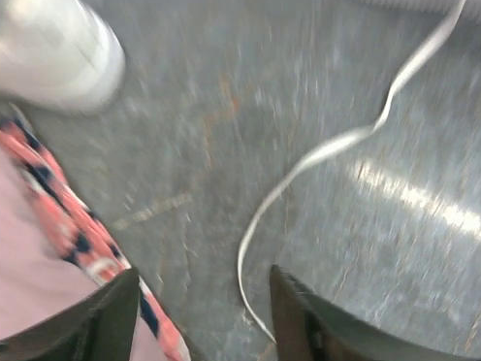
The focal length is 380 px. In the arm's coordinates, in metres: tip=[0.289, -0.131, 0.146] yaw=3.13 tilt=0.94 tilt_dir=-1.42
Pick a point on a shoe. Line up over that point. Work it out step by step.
Shoe: pixel (42, 50)
Where the gripper would land: (247, 262)
Error right in the image ≈ -0.120 m
Error up in the image ≈ 0.138 m
Image right, in the arm's axes = (cos(yaw), sin(yaw)) = (cos(3.13), sin(3.13)) = (-1.000, 0.012)
Image up, in the arm's axes = (-sin(yaw), cos(yaw)) = (-0.012, -1.000)
Move = error right × image right + error up × image up = -0.120 × (-1.000, 0.012) + 0.138 × (-0.012, -1.000) = (0.118, -0.139) m
New position = tip + move = (0.289, -0.131) + (0.118, -0.139) = (0.407, -0.270) m
Length of the move = √(0.118² + (-0.139)²) = 0.182 m
Lined up to begin with (within 0.02 m)? 0.182 ≥ 0.02, so no
